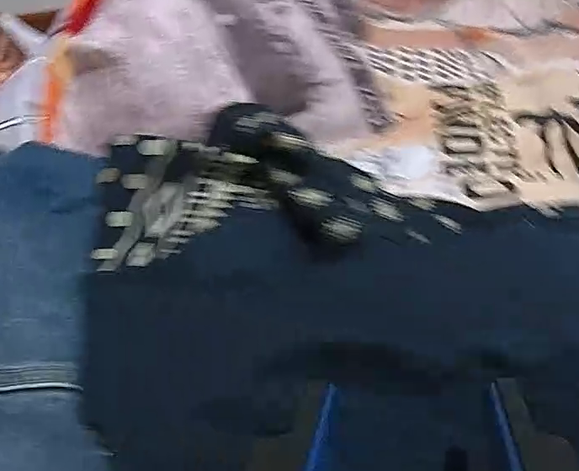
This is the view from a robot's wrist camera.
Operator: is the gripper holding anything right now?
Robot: nothing that can be seen
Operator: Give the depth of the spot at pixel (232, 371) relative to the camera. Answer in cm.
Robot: 17.7
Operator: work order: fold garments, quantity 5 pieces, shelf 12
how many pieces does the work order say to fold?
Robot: it says to fold 5 pieces.
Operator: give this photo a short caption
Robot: clothes laid on a printed cloth
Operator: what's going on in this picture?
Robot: a slightly blurry close-up shows a dark navy piece of fabric with a patterned edge, next to some blue denim and on top of a pale cloth printed with lettering.
